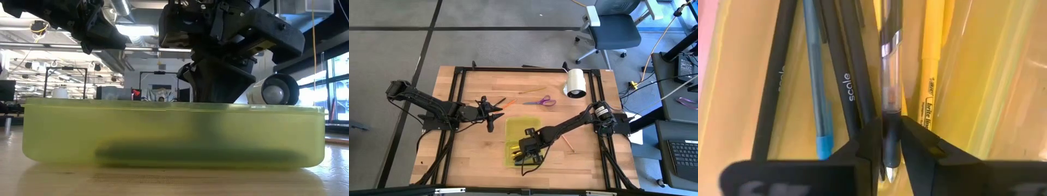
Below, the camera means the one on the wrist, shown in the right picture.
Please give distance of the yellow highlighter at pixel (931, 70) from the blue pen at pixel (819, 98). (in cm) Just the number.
7.2
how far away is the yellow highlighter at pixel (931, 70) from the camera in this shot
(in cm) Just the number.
10.7
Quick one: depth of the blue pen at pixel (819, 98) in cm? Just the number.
11.3
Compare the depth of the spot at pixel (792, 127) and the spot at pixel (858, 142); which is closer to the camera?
spot at pixel (858, 142)
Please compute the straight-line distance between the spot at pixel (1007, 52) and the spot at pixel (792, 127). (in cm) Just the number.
15.2
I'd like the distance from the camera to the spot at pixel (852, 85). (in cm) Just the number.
11.0
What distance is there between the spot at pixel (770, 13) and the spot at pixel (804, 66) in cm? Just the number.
3.9
